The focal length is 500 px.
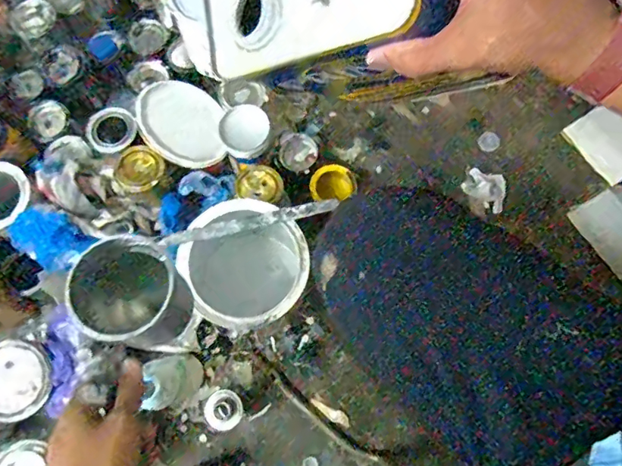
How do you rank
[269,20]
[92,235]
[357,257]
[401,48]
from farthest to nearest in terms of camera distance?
1. [92,235]
2. [357,257]
3. [269,20]
4. [401,48]

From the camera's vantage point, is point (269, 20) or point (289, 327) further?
point (289, 327)

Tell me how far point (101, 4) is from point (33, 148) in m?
0.26

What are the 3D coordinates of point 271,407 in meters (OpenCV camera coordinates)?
(-0.061, 0.272, 0.785)

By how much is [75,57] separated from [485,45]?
74.2 centimetres

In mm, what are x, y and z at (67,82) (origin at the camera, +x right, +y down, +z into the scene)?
(-402, -248, 831)

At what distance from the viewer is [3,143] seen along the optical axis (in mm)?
787

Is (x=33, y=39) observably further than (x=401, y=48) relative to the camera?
Yes

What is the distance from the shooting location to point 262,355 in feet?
2.64

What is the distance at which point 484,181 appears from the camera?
2.780 feet

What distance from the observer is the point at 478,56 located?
31.3cm

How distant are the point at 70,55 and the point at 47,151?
16.9 centimetres

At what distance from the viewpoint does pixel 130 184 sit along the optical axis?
74.0cm

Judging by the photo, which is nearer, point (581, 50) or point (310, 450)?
point (581, 50)

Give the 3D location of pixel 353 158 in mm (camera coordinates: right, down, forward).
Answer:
(76, -133, 901)

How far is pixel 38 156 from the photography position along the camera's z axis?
31.09 inches

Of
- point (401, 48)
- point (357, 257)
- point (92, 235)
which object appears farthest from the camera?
point (92, 235)

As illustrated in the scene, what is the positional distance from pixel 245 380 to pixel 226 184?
0.32 m

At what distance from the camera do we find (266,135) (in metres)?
0.75

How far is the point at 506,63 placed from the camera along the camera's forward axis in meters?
0.32

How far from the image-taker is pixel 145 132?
73.6 cm

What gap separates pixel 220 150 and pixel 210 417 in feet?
1.27

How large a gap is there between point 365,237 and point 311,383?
0.29 metres
